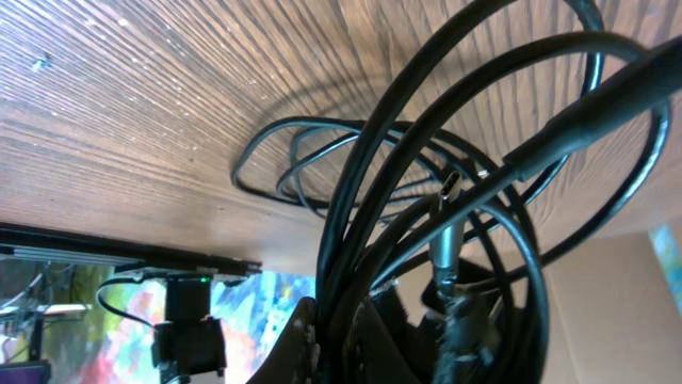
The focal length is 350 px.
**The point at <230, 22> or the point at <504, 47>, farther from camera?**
The point at <504, 47>.

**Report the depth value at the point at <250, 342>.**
44.2 inches, roughly.

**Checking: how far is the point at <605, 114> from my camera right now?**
About 2.4 inches.

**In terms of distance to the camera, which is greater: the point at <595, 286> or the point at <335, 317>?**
Farther: the point at <595, 286>

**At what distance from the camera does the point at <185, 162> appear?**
Looks like 9.1 inches.

